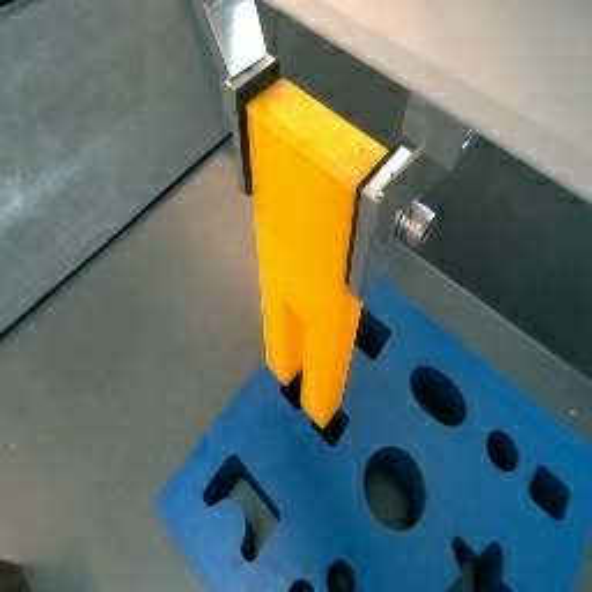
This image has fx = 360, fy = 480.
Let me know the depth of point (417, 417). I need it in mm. About 267 mm
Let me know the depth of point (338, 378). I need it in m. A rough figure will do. About 0.19 m
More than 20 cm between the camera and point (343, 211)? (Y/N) N
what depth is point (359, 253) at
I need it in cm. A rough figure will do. About 12 cm
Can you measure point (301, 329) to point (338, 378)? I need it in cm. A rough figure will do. About 3 cm
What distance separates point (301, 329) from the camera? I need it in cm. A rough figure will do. About 20 cm
